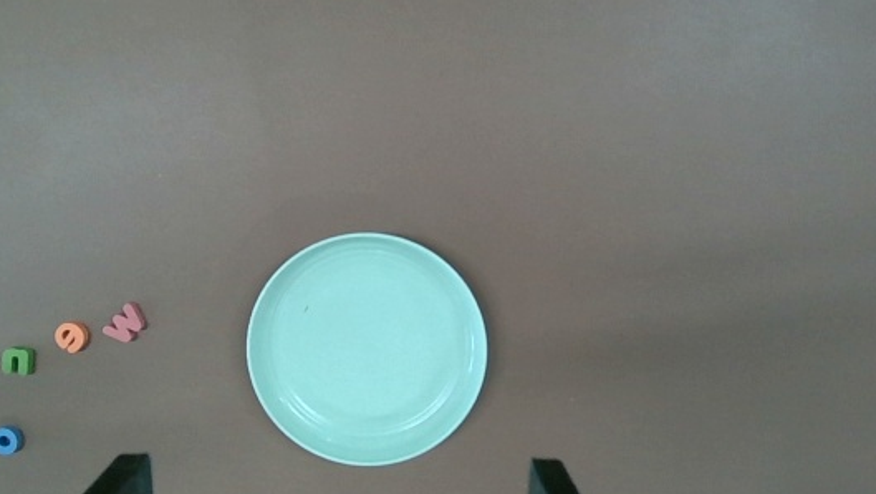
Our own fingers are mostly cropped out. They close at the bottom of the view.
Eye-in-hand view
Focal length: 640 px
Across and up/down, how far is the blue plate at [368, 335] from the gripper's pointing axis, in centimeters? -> Left 0.3 cm / down 6.6 cm.
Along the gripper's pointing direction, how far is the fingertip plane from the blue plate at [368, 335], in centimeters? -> 37.8 cm.
